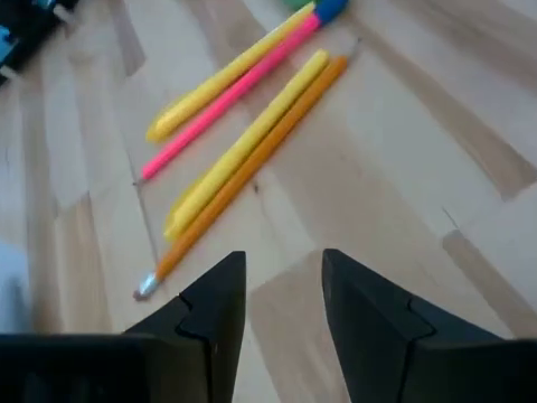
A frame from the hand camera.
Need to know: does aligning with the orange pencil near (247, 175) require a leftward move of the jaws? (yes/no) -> yes
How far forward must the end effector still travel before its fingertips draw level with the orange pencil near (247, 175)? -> About 9.6 cm along the axis.
